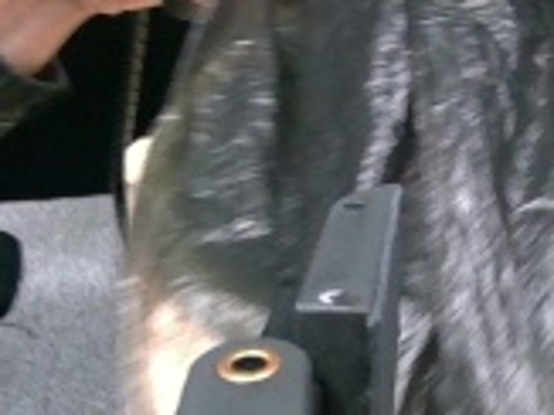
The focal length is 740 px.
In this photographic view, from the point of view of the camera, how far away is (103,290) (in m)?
1.393

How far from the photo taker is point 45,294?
1406mm

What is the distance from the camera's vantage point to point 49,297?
4.591ft

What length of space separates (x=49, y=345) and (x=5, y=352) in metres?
0.071

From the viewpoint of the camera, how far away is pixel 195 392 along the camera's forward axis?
68 millimetres

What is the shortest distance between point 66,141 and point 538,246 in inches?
48.32

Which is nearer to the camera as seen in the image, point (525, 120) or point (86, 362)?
point (525, 120)

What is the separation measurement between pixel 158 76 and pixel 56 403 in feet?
1.726

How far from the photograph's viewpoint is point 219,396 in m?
0.067

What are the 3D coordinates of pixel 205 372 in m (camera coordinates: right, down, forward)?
(-0.006, 0.015, 0.070)

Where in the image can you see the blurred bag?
(450,69)

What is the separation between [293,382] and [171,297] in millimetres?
104

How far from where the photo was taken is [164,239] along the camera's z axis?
0.582 ft

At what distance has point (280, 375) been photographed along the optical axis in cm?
6.9

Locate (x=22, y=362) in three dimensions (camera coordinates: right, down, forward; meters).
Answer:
(-0.400, 0.248, 1.293)

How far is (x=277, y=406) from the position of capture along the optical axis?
6.5 centimetres
